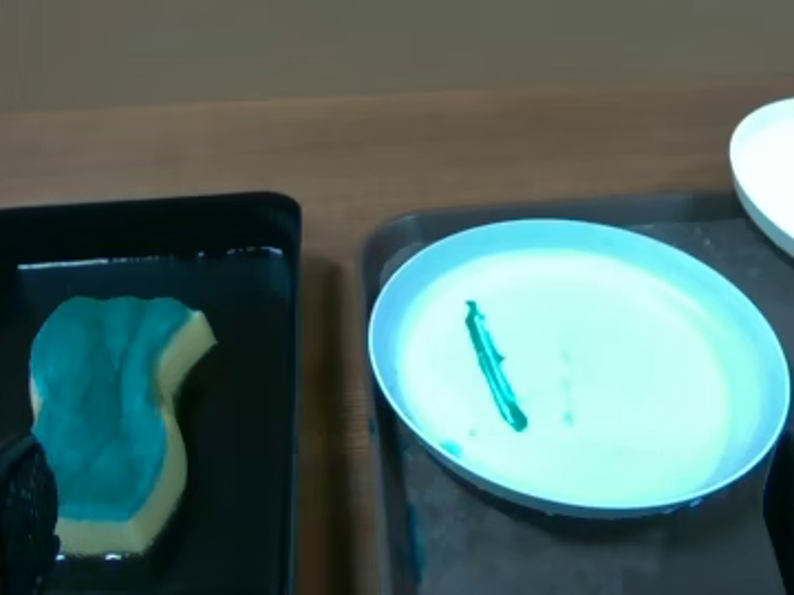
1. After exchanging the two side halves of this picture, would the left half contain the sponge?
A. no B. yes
A
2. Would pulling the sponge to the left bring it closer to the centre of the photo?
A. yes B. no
B
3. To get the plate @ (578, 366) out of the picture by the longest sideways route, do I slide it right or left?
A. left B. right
A
